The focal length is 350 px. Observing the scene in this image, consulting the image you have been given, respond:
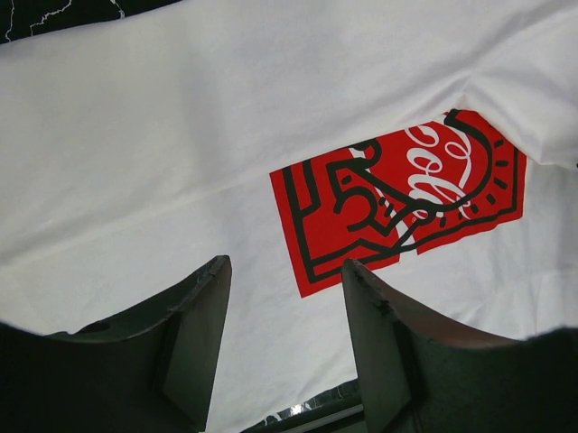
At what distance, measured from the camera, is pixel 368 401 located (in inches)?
4.09

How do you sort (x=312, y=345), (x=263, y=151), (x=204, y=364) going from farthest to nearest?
(x=312, y=345)
(x=263, y=151)
(x=204, y=364)

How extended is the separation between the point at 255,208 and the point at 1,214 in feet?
0.557

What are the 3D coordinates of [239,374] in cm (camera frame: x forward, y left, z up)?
(33.0, 4.8, -14.6)

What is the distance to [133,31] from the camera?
0.710 feet

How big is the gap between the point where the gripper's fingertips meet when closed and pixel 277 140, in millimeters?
142

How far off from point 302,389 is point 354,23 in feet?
1.108

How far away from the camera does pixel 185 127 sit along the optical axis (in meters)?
0.245

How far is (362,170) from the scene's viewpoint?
0.975 ft

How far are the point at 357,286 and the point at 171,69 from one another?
0.629 feet

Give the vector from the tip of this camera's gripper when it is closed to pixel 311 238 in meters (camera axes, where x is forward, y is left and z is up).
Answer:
(0.155, -0.020, 0.003)

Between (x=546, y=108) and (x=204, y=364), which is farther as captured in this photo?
(x=546, y=108)

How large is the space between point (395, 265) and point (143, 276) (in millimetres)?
227

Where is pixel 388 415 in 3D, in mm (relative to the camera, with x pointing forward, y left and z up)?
(82, -23, -46)

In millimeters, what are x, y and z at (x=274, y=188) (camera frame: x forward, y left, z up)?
(280, 13, 24)

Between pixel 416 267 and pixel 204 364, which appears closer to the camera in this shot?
pixel 204 364

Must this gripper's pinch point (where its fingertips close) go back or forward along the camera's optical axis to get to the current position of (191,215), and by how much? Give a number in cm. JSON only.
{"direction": "forward", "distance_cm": 11.8}

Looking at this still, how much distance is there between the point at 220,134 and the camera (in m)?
0.253

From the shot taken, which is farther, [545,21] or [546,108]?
[546,108]

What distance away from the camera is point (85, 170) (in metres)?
0.234

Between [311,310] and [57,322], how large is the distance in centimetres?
20.7

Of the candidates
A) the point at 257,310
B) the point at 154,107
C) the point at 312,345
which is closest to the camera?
the point at 154,107

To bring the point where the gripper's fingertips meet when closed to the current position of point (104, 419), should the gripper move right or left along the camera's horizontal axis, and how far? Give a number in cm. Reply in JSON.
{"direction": "left", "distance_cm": 2.9}

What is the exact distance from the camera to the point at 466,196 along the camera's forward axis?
33.9 cm

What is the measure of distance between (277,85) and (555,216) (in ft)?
1.129

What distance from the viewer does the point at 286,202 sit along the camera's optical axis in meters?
0.287

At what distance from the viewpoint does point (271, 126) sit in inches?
10.32
